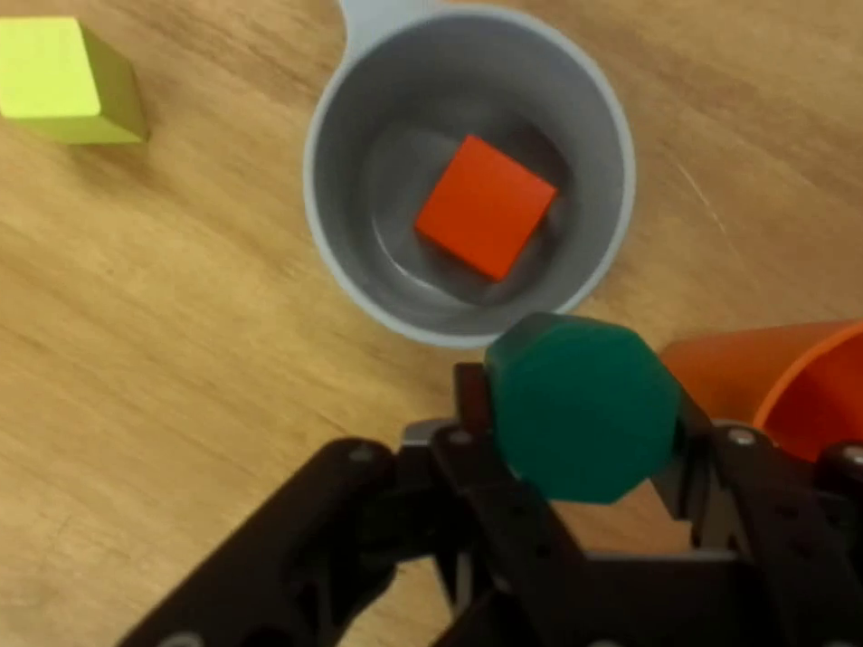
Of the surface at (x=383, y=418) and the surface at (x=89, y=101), the surface at (x=383, y=418) is lower.
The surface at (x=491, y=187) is 3 centimeters above the table.
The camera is 23 centimeters above the table.
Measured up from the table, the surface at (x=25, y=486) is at 0 centimeters.
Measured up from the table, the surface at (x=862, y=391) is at 4 centimeters.
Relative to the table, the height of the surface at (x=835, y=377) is 3 centimeters.
